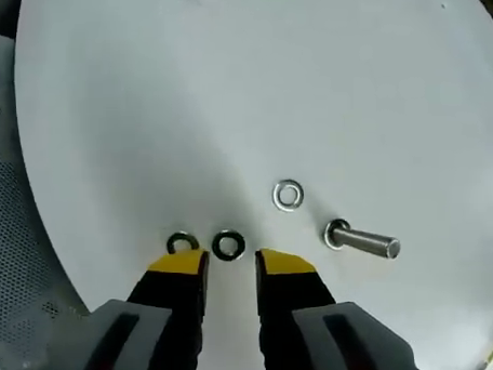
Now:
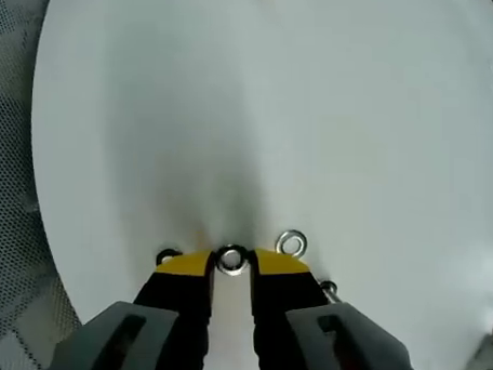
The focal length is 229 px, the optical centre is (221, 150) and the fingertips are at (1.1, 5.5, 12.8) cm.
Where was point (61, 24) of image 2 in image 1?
[30, 80]
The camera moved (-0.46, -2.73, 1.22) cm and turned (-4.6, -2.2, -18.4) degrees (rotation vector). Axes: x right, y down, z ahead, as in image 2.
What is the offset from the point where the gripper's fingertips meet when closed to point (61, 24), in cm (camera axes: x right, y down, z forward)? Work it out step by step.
Same point in image 1: (30, 80)
Lens distortion: too large to triangulate
Depth: about 14.2 cm
Right of the camera: about -14.2 cm
Down from the camera: about -11.2 cm
From the fingertips = (right, down, depth) - fingertips = (-14.2, -11.2, 14.2) - (1.1, 5.5, 12.8) = (-15.3, -16.7, 1.4) cm
Between the fingers? no
